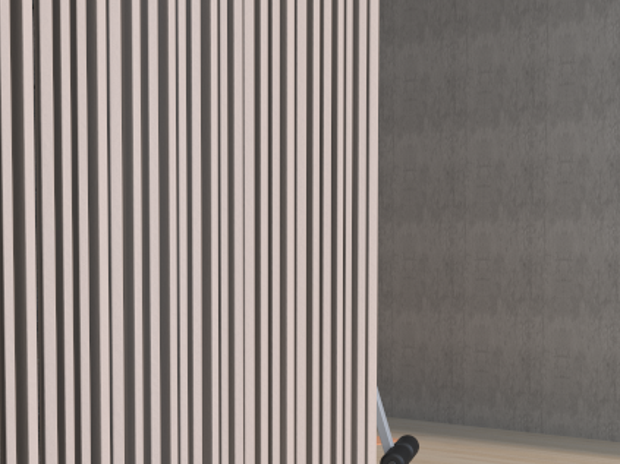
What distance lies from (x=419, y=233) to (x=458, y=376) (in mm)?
837

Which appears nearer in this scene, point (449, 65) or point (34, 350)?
point (34, 350)

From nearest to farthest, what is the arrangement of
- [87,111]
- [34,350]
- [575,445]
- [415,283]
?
[34,350] < [87,111] < [575,445] < [415,283]

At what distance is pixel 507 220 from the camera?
6948 millimetres

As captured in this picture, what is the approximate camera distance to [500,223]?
22.9 ft

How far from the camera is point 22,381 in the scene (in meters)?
1.68

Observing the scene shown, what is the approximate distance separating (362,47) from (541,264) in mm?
4790

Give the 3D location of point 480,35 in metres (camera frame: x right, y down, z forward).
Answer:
(0.91, -1.04, 7.09)

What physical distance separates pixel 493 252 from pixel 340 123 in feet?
16.3

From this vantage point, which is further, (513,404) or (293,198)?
(513,404)

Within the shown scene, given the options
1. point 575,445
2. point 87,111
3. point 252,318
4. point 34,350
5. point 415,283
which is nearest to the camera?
point 34,350

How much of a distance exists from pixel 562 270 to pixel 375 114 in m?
4.70

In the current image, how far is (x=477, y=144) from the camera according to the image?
23.3ft

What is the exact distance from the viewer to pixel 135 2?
181cm

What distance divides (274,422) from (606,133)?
4881mm

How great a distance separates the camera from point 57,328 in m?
1.75

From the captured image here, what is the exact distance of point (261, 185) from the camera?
199cm

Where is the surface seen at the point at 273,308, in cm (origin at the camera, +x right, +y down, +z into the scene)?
(-6, 12, 201)

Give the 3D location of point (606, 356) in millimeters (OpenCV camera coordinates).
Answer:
(1490, 628, 6537)

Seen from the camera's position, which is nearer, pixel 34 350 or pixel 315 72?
pixel 34 350

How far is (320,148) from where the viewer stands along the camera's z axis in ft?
6.94

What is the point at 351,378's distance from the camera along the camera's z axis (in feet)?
7.01

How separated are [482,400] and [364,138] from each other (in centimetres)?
505
